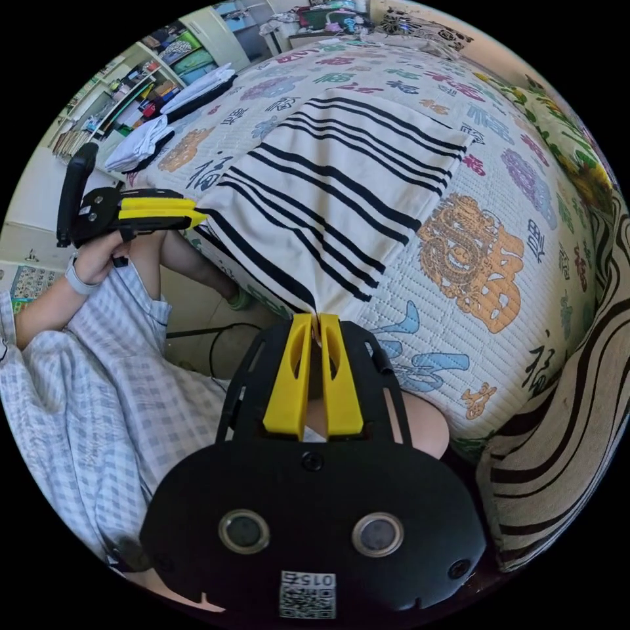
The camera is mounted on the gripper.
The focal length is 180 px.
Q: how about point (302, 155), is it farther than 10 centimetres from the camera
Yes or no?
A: Yes.
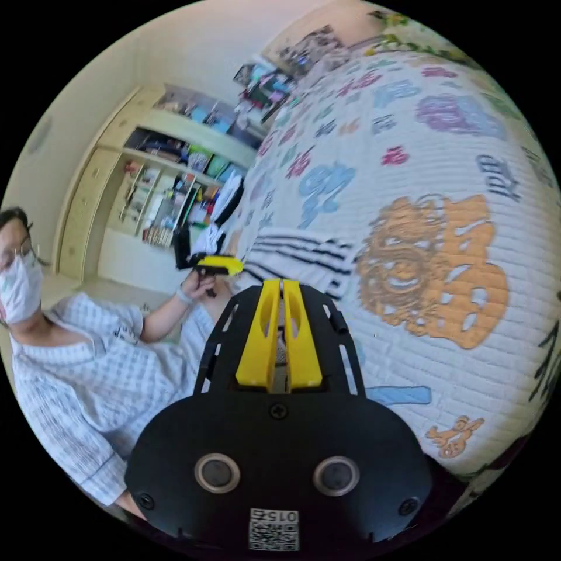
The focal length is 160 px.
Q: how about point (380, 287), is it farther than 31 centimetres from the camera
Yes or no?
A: No.
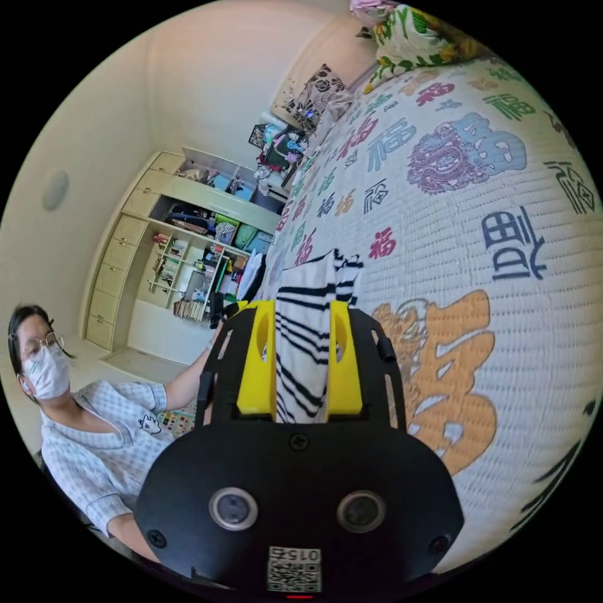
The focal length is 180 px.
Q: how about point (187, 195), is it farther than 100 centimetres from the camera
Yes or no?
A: Yes.
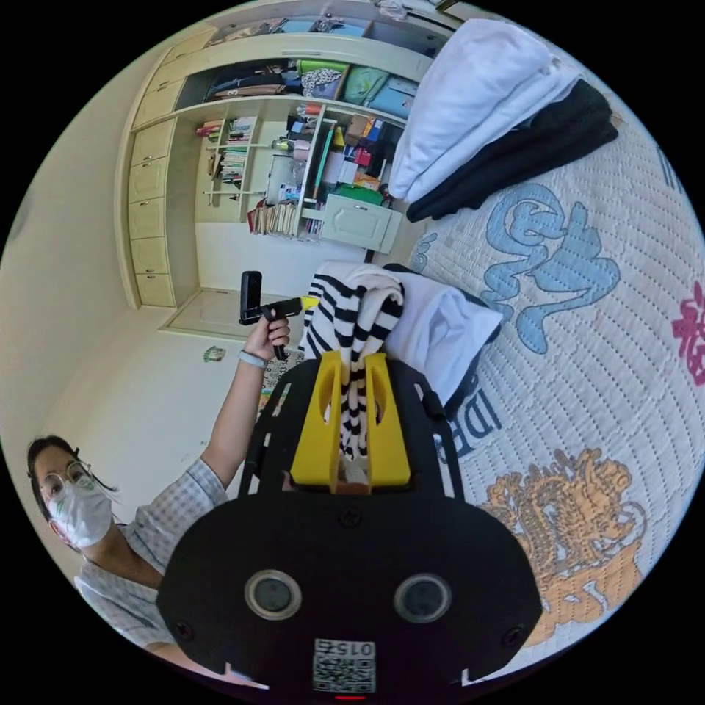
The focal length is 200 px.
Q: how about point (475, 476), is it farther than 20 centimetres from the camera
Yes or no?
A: No.
